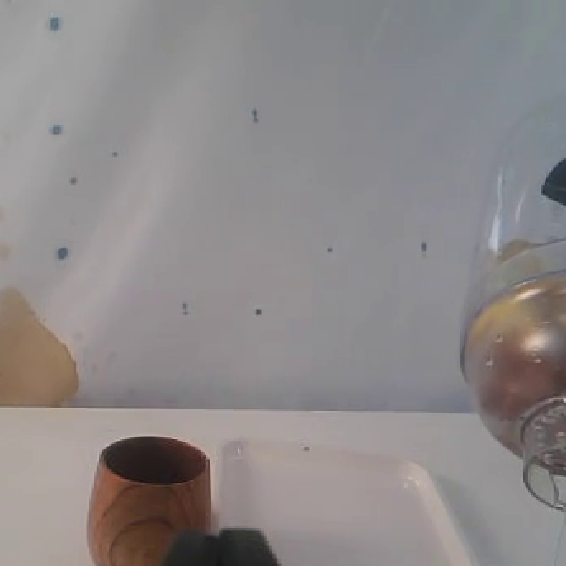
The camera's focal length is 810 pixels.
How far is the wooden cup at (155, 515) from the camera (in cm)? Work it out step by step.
Actual size: about 6.1 cm
Edge pixels: (89, 515), (210, 515)
Size in pixels = 210 - 89 = 121 px
Depth = focal length * actual size / size in pixels = 810 * 6.1 / 121 = 40.8 cm
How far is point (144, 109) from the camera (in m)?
0.58
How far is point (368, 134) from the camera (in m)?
0.61
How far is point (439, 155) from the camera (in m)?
0.62
